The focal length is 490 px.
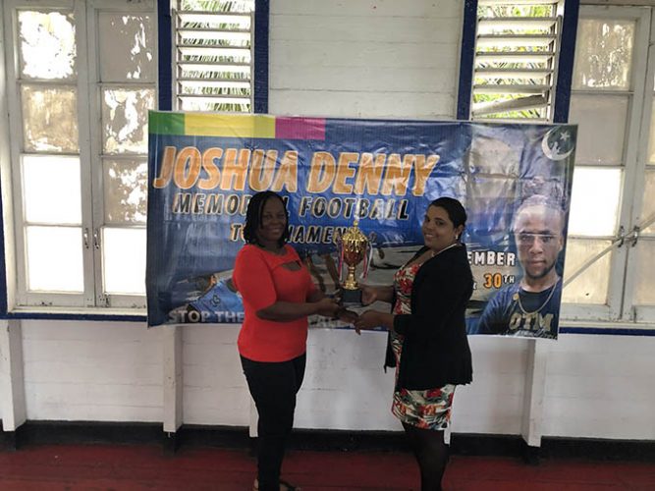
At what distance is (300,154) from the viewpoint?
7.91 feet

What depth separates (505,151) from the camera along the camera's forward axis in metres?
2.41

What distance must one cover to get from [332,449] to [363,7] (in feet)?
7.79

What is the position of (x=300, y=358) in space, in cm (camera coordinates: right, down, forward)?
(-12, 49, 209)

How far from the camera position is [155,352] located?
9.08ft

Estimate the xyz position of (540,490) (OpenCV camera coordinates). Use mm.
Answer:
(1090, 1253, 2500)

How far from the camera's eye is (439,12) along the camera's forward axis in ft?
8.02

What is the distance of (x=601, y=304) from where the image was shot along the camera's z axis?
2.69 m

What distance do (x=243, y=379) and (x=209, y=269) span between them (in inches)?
27.7

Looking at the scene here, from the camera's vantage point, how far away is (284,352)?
1.99 meters

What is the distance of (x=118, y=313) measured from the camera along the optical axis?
2.64 metres

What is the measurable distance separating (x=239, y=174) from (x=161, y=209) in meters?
0.42

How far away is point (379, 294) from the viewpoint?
227cm

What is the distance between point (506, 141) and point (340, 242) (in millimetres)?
953

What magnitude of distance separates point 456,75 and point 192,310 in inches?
70.8

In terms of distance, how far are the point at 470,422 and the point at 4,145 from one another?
295 cm

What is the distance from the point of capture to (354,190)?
95.9 inches

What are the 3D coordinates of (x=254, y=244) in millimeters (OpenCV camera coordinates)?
(-296, -6, 1988)
